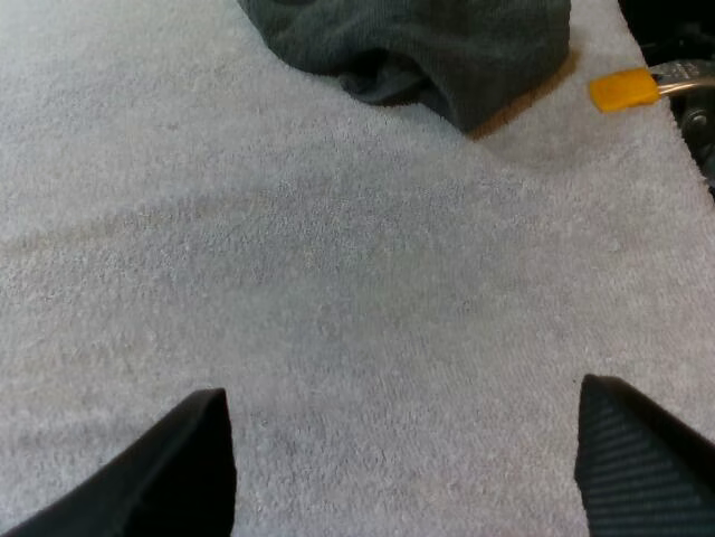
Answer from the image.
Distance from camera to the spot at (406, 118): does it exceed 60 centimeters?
No.
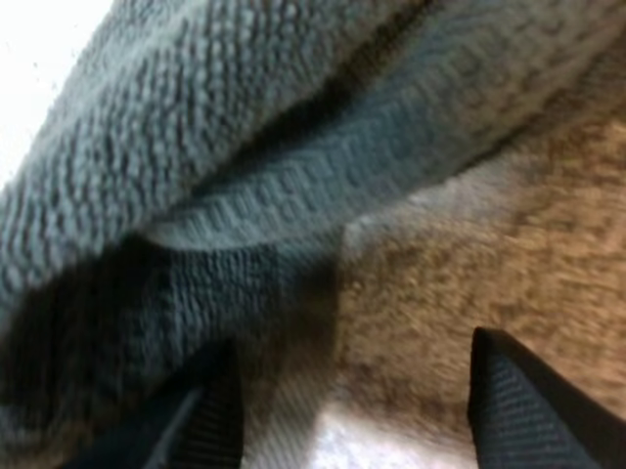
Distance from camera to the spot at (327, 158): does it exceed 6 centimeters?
Yes.
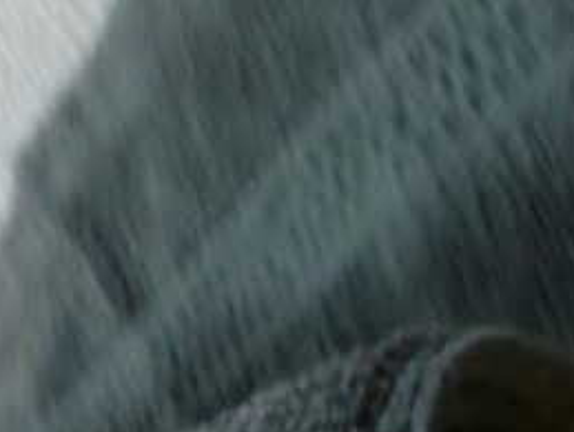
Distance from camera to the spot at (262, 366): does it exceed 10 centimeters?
Yes.
